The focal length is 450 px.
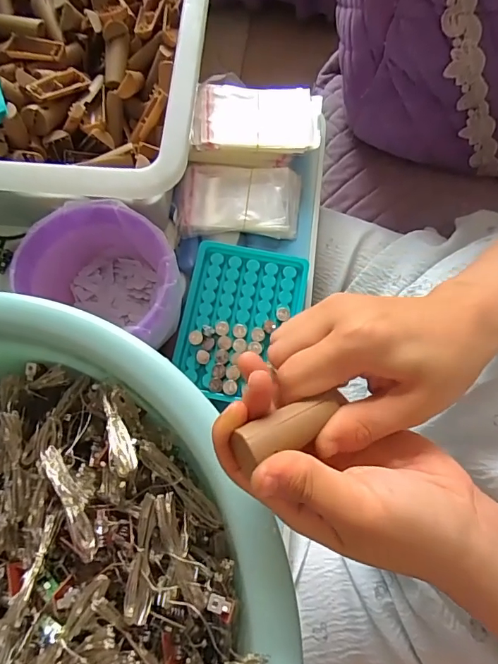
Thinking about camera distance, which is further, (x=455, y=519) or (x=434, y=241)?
(x=434, y=241)

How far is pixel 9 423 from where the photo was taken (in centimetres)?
26.9

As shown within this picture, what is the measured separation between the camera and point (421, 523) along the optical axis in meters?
0.175

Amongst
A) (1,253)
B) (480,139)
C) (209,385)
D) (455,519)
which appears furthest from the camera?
(480,139)

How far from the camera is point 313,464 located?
0.182m

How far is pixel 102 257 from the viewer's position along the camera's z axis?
0.372 m

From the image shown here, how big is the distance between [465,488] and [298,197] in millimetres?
291

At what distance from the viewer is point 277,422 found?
0.193 meters

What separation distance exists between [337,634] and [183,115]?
1.236 ft

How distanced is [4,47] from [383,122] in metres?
0.357

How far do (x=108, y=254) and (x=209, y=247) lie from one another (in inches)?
3.31

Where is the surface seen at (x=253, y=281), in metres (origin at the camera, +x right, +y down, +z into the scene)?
(0.004, -0.043, 0.379)

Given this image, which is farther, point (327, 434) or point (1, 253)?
point (1, 253)

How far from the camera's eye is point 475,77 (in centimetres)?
38.3

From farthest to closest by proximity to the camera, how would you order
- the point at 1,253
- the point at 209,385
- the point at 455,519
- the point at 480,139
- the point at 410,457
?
the point at 480,139 > the point at 1,253 > the point at 209,385 > the point at 410,457 > the point at 455,519

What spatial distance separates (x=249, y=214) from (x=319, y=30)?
984 millimetres

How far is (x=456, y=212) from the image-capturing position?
0.500 meters

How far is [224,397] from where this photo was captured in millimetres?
348

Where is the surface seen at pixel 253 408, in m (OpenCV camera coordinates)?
(0.002, 0.033, 0.196)

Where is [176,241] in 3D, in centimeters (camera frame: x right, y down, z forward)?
(-6.6, -8.2, 40.3)

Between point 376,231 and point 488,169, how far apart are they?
14.3 centimetres

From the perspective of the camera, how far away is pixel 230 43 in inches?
44.41
